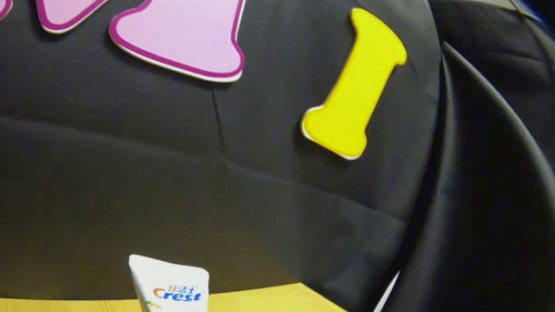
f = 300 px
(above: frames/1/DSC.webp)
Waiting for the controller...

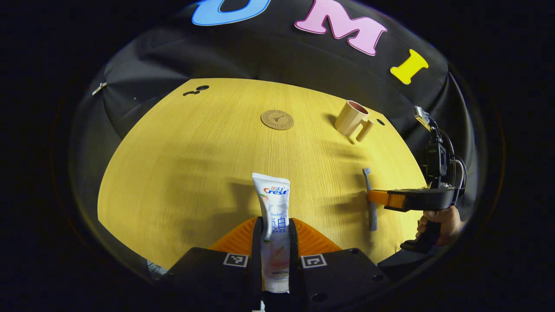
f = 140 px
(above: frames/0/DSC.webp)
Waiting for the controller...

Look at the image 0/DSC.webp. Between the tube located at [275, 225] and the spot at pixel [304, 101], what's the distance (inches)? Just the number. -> 18.9
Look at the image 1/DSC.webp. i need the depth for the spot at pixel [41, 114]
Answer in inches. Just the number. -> 7.5
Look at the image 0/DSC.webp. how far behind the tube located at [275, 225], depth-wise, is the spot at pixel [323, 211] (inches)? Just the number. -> 4.2
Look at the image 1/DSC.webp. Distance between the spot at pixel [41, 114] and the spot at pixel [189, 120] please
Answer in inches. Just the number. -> 5.8
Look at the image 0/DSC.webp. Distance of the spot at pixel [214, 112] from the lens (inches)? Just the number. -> 13.2
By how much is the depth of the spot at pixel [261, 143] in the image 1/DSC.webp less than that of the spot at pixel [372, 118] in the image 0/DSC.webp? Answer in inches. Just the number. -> 6.9
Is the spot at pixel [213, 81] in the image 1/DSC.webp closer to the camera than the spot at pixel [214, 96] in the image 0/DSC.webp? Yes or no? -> yes
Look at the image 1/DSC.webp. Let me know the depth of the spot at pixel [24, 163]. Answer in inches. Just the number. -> 7.3
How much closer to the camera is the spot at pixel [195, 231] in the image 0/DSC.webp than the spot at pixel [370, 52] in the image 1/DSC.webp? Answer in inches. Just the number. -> 13.0
